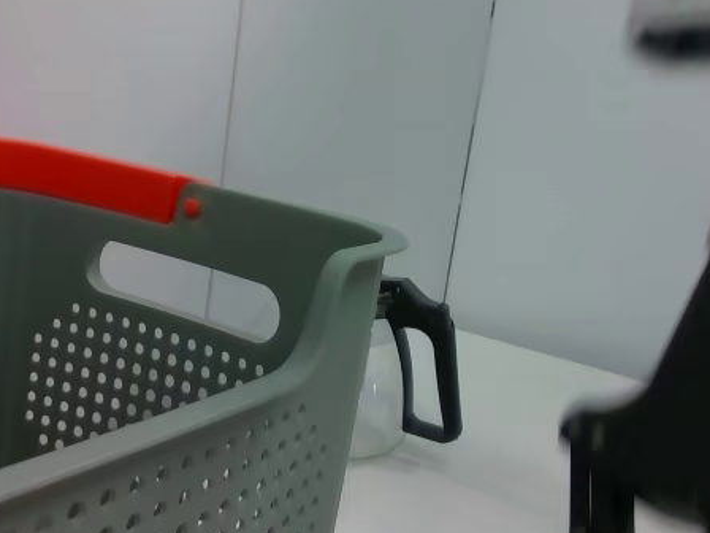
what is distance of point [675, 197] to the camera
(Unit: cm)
about 91.9cm
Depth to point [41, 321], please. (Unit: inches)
about 18.7in
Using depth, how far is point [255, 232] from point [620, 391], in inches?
about 21.9in
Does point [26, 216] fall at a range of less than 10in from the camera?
no
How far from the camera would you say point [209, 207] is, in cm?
about 43.1cm
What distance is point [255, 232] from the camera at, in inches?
about 16.4in
